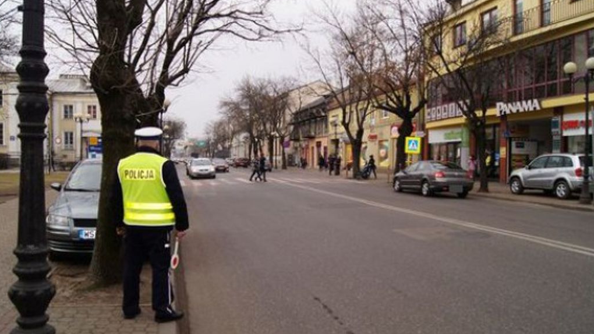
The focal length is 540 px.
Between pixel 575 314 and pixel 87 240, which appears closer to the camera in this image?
pixel 575 314

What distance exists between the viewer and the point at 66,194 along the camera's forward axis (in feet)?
30.1

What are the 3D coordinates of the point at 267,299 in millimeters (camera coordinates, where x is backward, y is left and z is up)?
(-6261, 348, -1541)

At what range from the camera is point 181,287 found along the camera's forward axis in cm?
691

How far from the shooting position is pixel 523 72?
514 inches

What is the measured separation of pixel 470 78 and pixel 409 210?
38.2 ft

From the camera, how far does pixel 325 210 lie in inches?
611

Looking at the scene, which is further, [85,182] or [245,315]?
[85,182]

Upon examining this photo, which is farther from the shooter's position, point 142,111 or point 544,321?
point 142,111

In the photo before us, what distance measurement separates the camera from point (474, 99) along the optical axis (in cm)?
2568

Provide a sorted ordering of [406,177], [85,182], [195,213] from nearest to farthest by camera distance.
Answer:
[85,182] → [195,213] → [406,177]

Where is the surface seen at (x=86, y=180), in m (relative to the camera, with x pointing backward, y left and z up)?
(-9.89, 3.86, -0.25)

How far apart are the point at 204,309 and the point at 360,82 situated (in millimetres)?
28661

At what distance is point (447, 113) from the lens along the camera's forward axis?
34686 millimetres

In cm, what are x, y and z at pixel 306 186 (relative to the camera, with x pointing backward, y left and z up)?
(-2780, -49, -100)

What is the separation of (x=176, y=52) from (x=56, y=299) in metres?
8.45

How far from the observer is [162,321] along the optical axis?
520 cm

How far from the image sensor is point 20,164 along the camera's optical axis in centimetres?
368

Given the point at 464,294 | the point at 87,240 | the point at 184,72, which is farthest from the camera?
the point at 184,72

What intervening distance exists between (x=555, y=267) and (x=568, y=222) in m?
5.91

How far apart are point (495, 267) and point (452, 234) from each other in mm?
3180

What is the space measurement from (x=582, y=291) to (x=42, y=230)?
5.57 metres

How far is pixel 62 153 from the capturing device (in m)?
70.4
